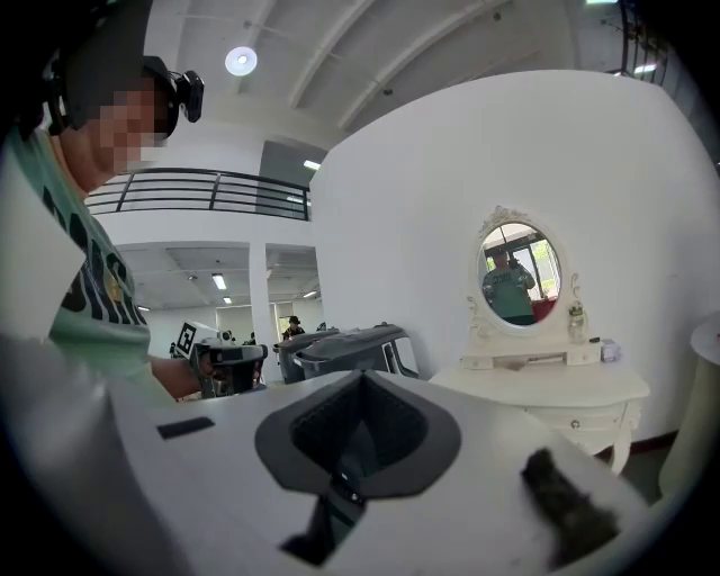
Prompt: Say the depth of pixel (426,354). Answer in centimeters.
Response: Approximately 118.5 cm.

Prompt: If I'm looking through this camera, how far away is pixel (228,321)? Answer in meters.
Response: I'd say 4.550 m.

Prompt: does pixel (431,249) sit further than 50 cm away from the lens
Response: Yes.

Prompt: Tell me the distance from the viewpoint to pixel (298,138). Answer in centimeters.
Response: That's 299.9 cm.

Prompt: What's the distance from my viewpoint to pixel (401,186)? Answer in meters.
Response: Pixel (401,186) sits about 1.292 m away.

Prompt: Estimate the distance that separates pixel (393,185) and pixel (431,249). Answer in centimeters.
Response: They're about 70.4 cm apart.

